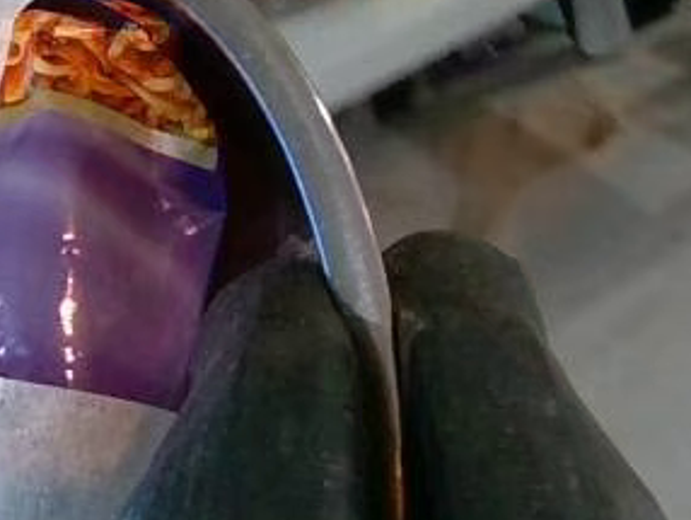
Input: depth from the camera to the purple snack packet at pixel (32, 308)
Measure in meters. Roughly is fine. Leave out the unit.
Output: 0.10
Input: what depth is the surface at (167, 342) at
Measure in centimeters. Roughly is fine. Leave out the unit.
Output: 11
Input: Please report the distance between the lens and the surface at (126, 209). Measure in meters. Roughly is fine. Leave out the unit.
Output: 0.11
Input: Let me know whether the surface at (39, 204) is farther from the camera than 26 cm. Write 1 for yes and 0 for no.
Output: 0
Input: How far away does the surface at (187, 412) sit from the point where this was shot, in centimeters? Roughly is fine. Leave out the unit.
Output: 7
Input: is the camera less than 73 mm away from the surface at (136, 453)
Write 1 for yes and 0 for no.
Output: 0
